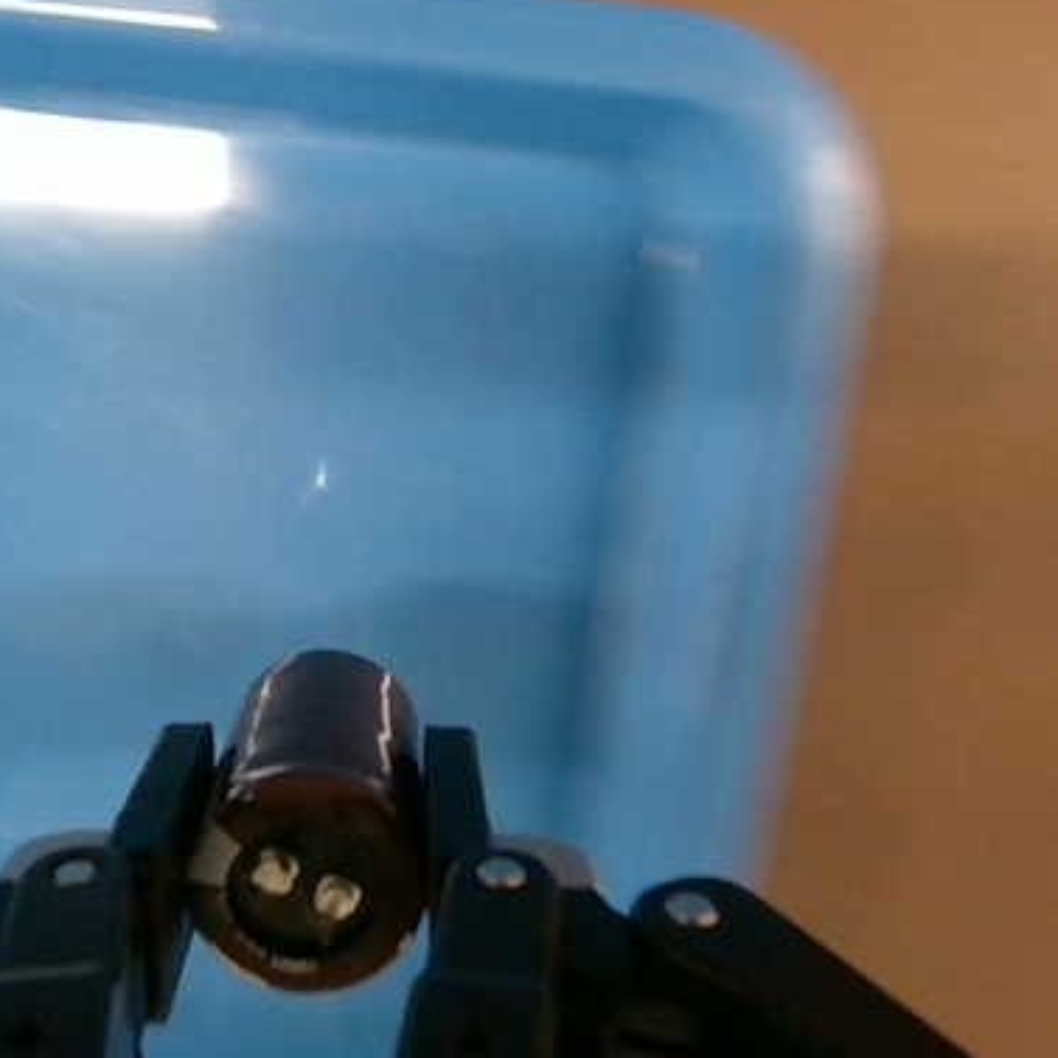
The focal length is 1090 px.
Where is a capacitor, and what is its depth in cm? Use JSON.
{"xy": [307, 862], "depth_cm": 12.9}
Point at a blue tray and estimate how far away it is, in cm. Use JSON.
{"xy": [15, 338], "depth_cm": 21.8}
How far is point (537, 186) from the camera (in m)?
0.21
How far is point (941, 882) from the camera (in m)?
0.24
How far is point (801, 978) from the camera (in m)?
0.10
